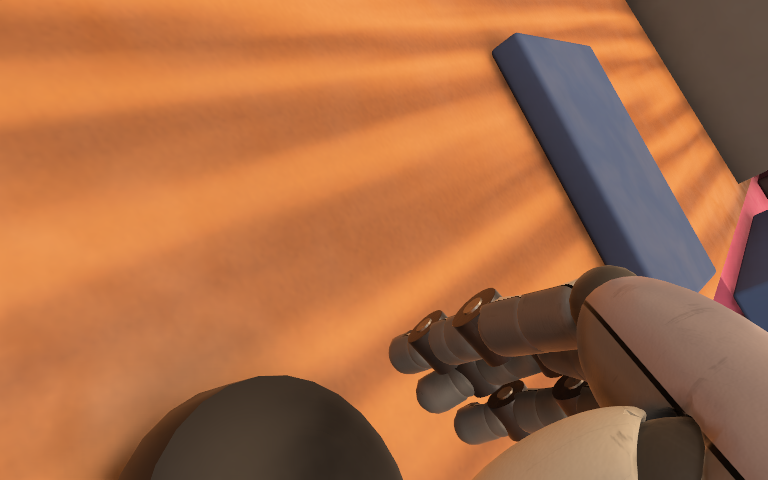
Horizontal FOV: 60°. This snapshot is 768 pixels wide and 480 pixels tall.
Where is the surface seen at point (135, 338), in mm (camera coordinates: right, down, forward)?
(-70, 28, 187)

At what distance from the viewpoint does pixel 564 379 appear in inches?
6.52

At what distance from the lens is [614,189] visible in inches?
17.68

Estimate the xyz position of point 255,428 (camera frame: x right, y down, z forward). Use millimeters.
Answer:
(-32, 46, 162)

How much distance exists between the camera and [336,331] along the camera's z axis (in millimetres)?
243

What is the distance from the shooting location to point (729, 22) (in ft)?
2.731

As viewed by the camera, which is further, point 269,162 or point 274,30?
point 274,30

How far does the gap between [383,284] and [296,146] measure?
0.068 metres

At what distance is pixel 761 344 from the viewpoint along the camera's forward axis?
3.23 inches

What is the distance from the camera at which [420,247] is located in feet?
0.997

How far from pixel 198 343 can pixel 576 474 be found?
5.84 inches

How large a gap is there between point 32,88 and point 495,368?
159 mm

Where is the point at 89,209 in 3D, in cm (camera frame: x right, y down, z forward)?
(-8.7, -0.9, 19.4)

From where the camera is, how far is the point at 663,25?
2.861 feet

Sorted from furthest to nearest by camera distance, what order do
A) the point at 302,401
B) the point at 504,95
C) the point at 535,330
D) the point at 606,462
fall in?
the point at 504,95, the point at 302,401, the point at 535,330, the point at 606,462

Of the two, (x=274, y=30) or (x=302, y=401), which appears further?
(x=274, y=30)

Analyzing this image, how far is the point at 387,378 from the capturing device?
0.251m

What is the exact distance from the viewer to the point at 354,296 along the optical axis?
0.847ft

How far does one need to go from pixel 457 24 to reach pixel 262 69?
210mm

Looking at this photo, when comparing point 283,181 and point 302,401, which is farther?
point 283,181

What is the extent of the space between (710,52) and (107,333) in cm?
87.8

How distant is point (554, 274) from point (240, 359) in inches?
9.10

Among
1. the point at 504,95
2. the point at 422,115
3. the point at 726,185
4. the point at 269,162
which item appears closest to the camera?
the point at 269,162
